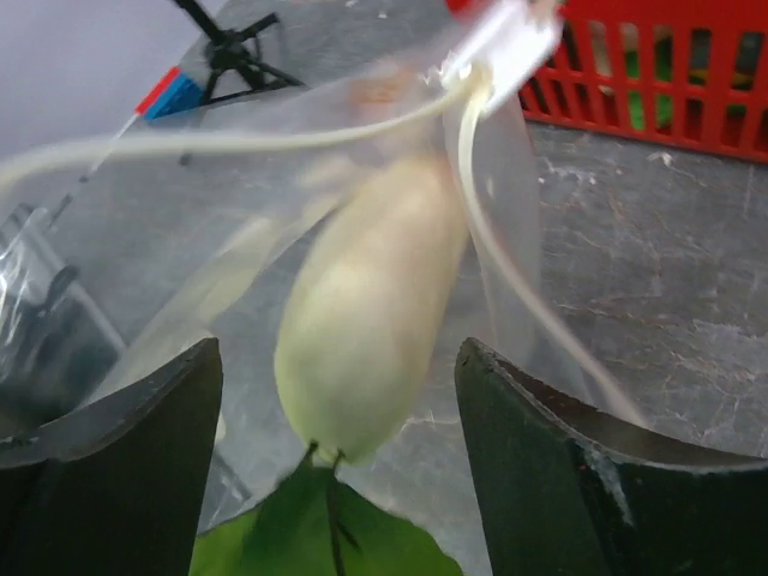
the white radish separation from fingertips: 1.3 cm
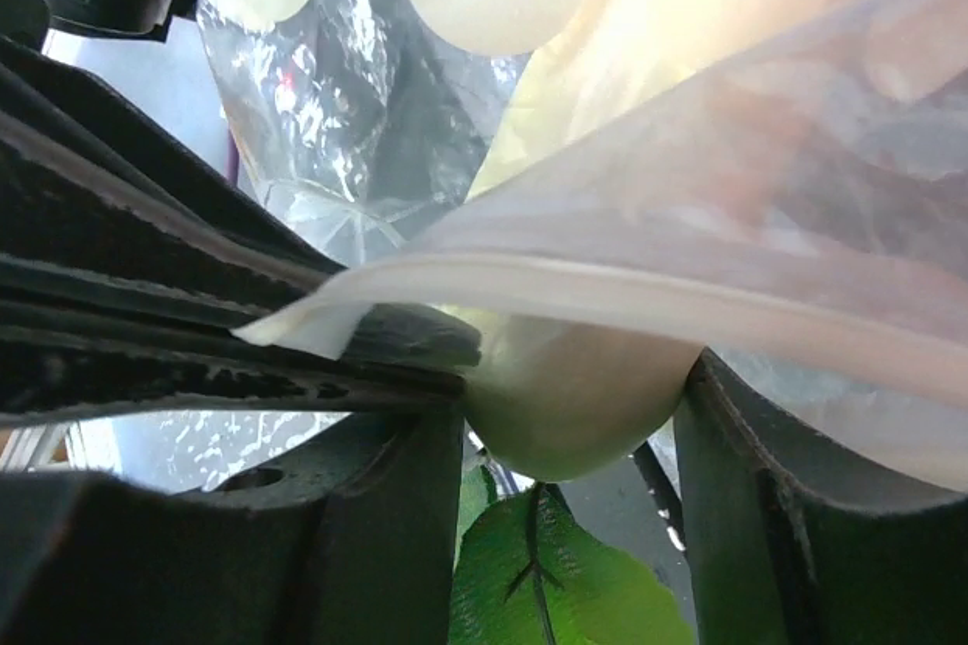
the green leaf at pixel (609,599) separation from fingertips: 5.3 cm
